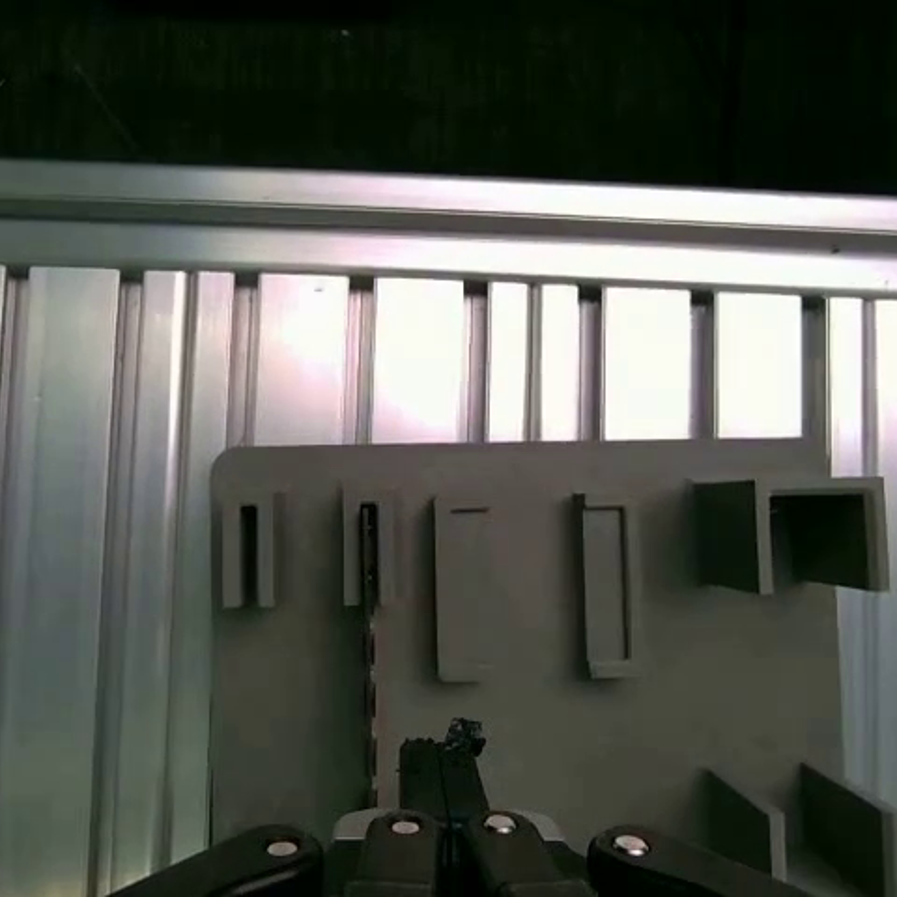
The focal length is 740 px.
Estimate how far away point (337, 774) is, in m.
0.240
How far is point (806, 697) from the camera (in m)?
0.243
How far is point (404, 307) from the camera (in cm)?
25.5
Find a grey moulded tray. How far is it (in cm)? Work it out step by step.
Pixel: (548, 589)
Opposite edges: (215, 668), (838, 668)
Size in the image = 838 - 215 = 623 px
Actual size: about 20.6 cm
Depth = focal length * actual size / size in the image = 740 * 20.6 / 623 = 24.5 cm
